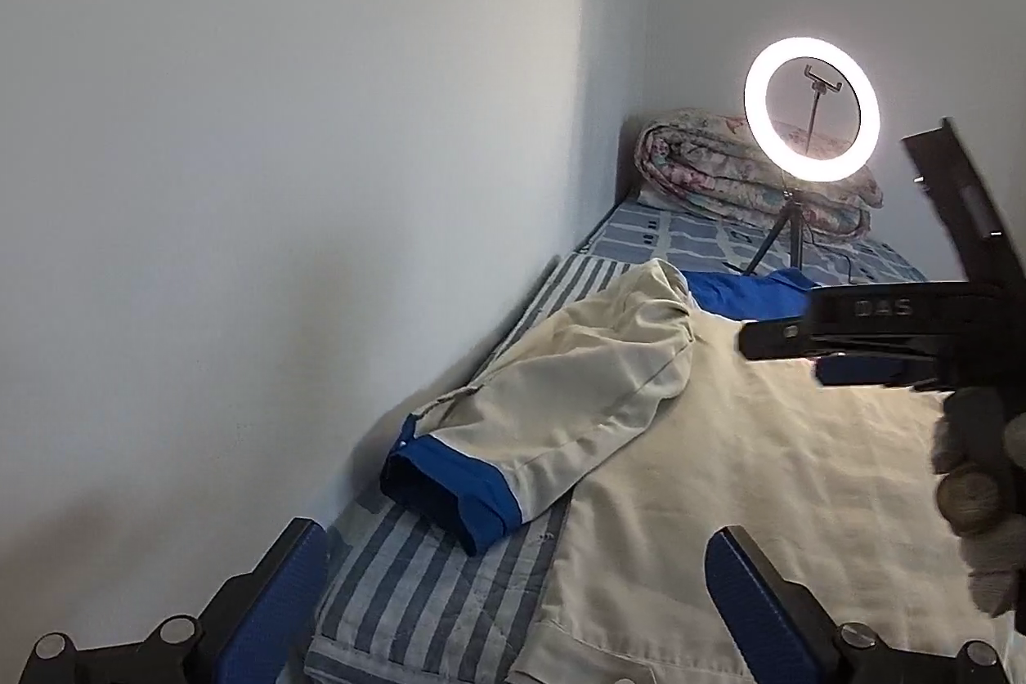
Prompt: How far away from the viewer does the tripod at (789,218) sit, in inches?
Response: 31.2 inches

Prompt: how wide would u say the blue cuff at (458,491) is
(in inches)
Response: 2.2 inches

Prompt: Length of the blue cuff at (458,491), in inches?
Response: 4.1 inches

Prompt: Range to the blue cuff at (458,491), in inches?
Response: 13.1 inches

